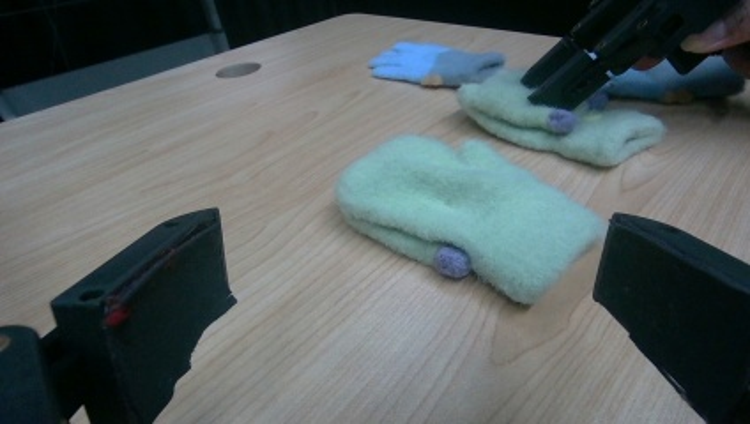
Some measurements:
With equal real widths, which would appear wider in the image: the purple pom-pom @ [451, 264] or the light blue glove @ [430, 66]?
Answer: The purple pom-pom.
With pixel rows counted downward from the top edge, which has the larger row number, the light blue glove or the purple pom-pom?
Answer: The purple pom-pom.
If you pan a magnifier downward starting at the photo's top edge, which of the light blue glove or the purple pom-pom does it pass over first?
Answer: The light blue glove.
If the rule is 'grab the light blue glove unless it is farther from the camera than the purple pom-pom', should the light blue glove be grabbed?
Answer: No.
